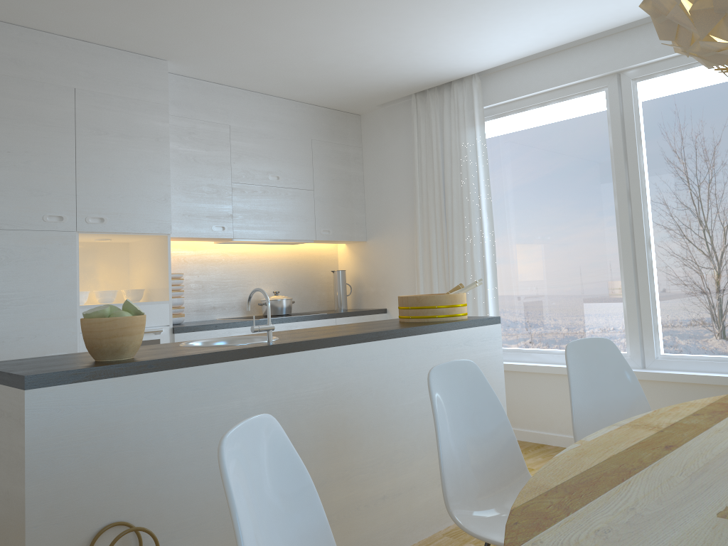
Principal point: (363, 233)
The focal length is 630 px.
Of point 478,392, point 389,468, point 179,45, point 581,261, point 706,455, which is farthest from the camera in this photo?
point 581,261

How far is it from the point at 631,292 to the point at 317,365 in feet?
8.01

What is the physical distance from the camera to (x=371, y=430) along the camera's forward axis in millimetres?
2675

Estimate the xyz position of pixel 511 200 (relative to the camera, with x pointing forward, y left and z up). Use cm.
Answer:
(470, -110, 24)

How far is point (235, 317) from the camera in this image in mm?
5040

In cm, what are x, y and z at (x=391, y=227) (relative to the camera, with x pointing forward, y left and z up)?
(542, -24, 5)

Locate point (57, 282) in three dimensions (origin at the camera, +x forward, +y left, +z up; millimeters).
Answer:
(3546, 1725, -278)

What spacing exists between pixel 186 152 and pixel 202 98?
0.44 meters

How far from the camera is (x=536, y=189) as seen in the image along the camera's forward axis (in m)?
4.56

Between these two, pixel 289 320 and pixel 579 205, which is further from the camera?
pixel 289 320

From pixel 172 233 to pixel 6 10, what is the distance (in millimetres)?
1629

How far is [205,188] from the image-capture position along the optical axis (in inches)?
177

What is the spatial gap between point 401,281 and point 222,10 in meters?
2.71

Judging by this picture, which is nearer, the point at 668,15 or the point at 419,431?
the point at 668,15

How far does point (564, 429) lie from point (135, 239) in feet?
10.4

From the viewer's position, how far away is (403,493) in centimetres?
278

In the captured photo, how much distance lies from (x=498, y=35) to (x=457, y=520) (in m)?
3.14

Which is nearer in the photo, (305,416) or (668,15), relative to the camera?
(668,15)

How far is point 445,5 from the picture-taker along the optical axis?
3.54 metres

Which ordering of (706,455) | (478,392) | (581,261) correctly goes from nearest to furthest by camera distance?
(706,455) → (478,392) → (581,261)

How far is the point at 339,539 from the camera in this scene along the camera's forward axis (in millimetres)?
2494

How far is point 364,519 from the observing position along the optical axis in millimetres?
2598

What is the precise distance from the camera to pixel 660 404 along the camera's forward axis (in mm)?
3829
